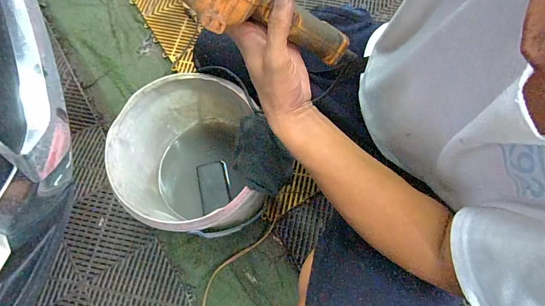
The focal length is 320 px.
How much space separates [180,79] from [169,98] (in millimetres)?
66

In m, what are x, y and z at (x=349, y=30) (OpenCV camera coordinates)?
(0.139, -0.222, 0.589)

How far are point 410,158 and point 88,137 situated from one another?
0.874 m

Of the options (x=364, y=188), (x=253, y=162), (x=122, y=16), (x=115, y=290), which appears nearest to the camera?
(x=364, y=188)

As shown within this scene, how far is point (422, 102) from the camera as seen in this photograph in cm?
35.3

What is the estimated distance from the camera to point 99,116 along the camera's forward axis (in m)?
0.959

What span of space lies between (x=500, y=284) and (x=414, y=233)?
81mm

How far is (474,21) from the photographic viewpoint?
0.254 meters

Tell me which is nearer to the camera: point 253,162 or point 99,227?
point 253,162

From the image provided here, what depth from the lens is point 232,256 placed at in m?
0.820

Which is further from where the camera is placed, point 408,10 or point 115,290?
point 115,290

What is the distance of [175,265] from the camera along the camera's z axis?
0.807 m

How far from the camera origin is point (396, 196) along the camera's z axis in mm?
349

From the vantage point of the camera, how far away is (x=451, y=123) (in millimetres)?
335

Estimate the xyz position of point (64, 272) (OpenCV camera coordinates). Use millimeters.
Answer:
(-508, 292, 794)

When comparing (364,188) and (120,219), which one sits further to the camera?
(120,219)

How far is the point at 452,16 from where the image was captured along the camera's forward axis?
268 mm

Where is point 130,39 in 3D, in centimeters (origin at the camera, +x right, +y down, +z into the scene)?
(-46.2, -37.2, 105.9)

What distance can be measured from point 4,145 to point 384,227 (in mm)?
429

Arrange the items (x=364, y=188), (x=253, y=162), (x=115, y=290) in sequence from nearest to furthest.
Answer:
1. (x=364, y=188)
2. (x=253, y=162)
3. (x=115, y=290)

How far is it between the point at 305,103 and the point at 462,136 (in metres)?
0.162

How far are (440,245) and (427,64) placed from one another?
183mm

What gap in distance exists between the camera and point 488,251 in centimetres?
27.9
